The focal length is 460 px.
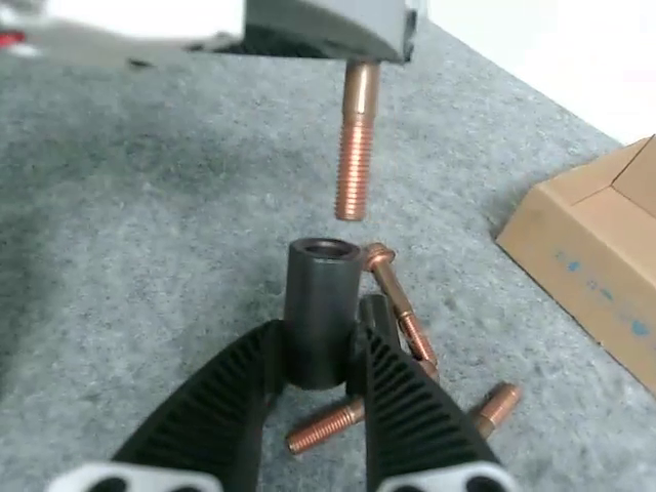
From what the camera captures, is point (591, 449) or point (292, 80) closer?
point (591, 449)

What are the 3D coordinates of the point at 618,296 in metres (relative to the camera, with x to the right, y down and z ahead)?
(0.144, 0.026, 0.240)

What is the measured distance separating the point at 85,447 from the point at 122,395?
2.3 centimetres

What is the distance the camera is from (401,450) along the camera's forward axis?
0.083 m

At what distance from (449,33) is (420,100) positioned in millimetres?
164

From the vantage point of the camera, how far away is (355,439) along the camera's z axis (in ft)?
0.650

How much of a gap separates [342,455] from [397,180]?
0.191 metres

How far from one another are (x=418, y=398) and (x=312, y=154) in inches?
9.94

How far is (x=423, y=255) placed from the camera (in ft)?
0.917

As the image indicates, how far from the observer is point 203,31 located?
0.240ft

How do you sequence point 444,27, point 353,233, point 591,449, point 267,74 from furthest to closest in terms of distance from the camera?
point 444,27
point 267,74
point 353,233
point 591,449

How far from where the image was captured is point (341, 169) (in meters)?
0.129

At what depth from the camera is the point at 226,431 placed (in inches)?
3.39

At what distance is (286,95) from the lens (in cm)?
36.9

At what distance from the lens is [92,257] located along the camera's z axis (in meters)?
0.234

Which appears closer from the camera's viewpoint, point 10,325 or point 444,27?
point 10,325

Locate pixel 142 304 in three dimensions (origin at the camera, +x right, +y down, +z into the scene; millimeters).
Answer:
(-94, 28, 222)

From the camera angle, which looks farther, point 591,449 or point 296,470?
point 591,449

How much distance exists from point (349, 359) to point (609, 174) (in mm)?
302

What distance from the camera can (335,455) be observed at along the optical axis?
19.2 centimetres

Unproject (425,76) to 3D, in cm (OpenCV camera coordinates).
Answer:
(8.2, -16.1, 43.9)

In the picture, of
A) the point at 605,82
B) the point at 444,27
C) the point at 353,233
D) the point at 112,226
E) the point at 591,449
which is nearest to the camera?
the point at 591,449

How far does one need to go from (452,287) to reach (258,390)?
185 mm
